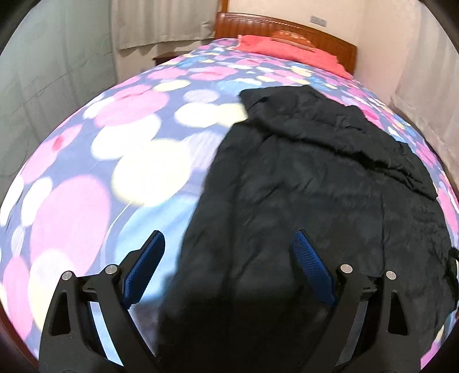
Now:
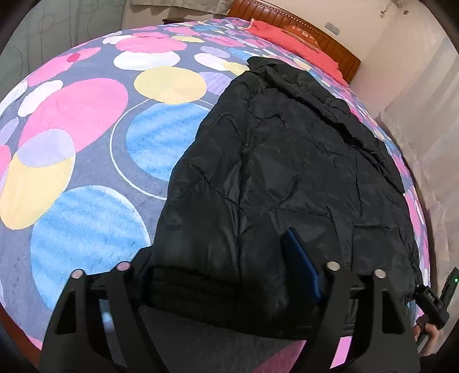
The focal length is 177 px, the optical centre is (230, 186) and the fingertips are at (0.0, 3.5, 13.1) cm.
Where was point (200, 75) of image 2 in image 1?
[184, 144]
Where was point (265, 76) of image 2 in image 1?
[259, 123]
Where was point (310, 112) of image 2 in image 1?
[320, 153]
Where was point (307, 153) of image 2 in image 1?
[321, 228]
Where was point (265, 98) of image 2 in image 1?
[261, 162]
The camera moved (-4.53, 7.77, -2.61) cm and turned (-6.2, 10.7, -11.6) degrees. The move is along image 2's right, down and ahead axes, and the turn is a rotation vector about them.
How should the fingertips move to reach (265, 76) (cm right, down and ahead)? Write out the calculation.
Same point in image 1: (259, 123)
Lens distortion: too large to triangulate
Depth by eye ~ 25.0 cm
Right of the camera ~ 5.8 cm
Down from the camera ~ -18.3 cm
From the fingertips = (right, down, depth) - fingertips = (5.8, -18.3, 25.0) - (0.0, 3.5, 13.1) = (5.8, -21.8, 11.9) cm
Between the fingers? no
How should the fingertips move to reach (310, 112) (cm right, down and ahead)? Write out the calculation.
Same point in image 1: (320, 153)
Lens distortion: too large to triangulate
Depth by eye ~ 25.5 cm
Right of the camera ~ 13.2 cm
Down from the camera ~ -12.2 cm
From the fingertips = (right, down, depth) - fingertips = (13.2, -12.2, 25.5) - (0.0, 3.5, 13.1) = (13.2, -15.7, 12.4) cm
Between the fingers? no
